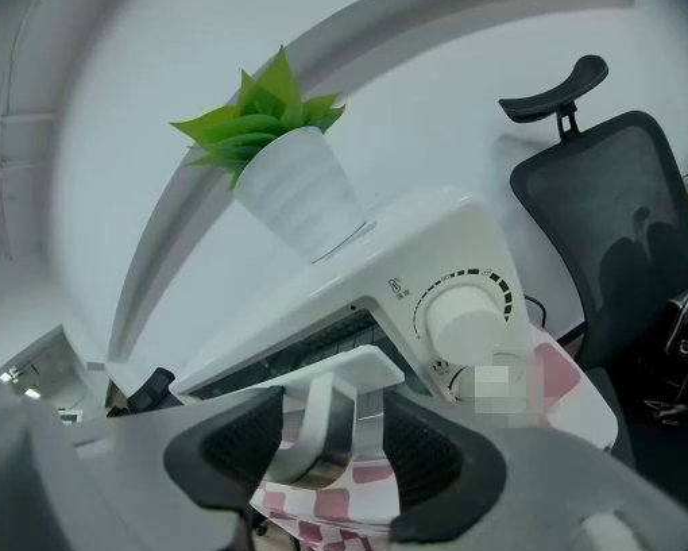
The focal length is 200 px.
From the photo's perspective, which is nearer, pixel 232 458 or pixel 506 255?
pixel 232 458

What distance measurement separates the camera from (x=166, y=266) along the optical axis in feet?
2.65

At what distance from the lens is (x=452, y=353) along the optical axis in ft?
0.28

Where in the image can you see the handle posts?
[328,419]

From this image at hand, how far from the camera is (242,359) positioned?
0.453 ft

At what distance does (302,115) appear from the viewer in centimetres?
15.0

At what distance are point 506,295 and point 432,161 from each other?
610mm

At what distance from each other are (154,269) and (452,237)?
4.179 feet

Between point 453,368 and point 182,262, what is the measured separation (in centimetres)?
105.8

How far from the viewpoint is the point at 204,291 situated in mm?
818

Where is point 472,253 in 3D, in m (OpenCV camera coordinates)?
(0.057, -0.011, 0.083)

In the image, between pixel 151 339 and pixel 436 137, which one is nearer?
pixel 436 137

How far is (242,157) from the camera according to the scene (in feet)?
0.49

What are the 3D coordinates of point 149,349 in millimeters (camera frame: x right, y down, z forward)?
(-1495, 536, 1117)

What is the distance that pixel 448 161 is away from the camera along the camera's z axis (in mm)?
545

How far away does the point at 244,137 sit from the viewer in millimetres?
130

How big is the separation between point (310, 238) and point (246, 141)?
0.312 ft

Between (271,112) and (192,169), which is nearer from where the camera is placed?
(271,112)
